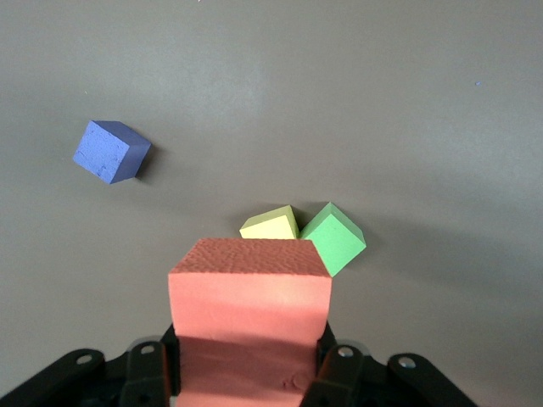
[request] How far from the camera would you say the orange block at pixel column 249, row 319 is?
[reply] approx. 120 mm
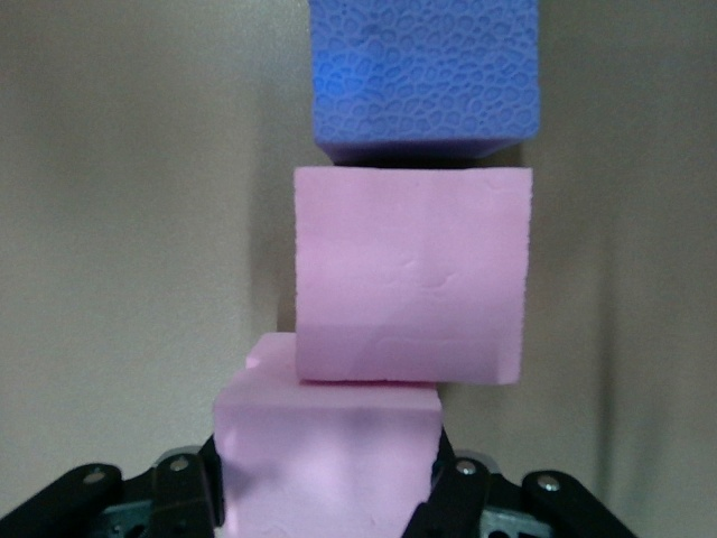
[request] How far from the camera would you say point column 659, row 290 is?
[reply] approx. 173 mm
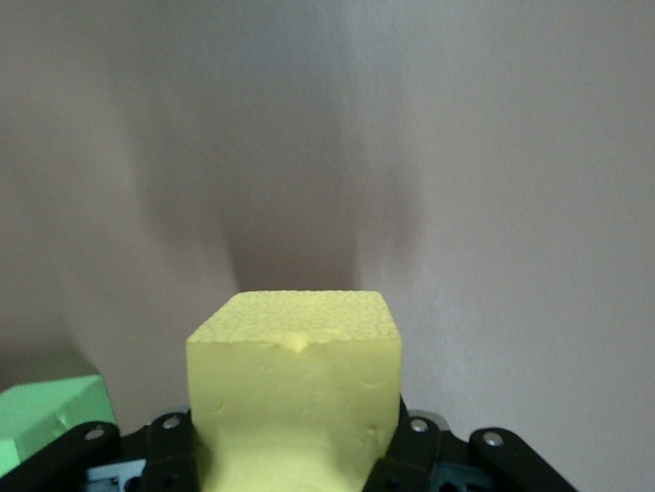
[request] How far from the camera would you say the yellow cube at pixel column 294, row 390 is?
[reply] approx. 106 mm
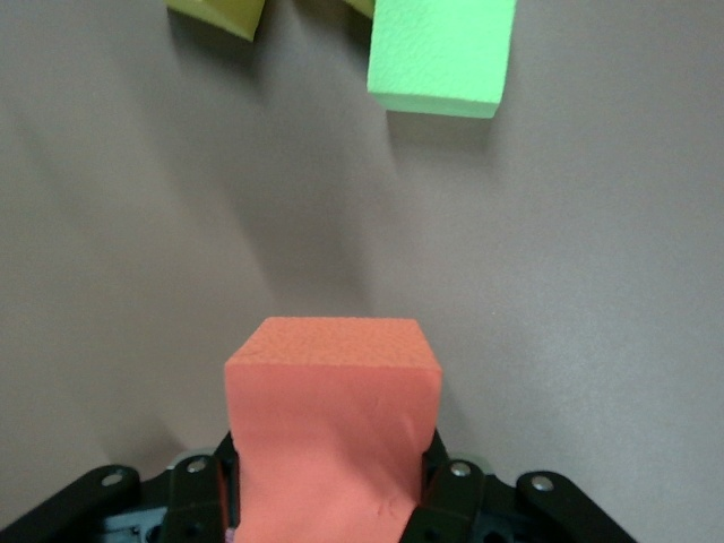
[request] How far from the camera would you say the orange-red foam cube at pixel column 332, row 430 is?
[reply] approx. 122 mm
